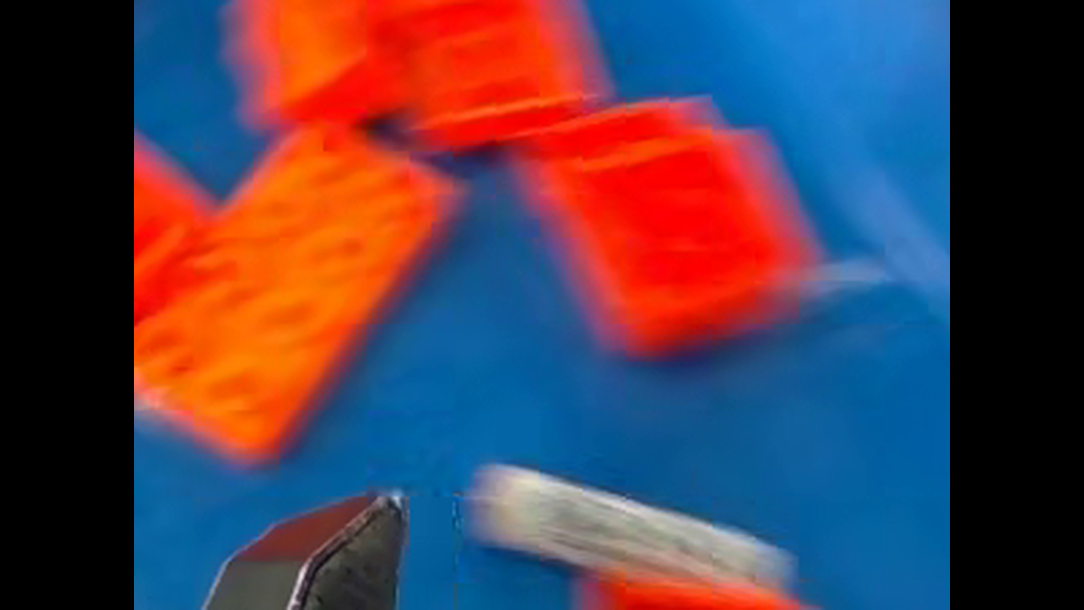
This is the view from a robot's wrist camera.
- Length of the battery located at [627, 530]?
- I'd put the battery located at [627, 530] at 0.053 m.
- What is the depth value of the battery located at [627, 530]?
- Roughly 0.168 m from the viewpoint.
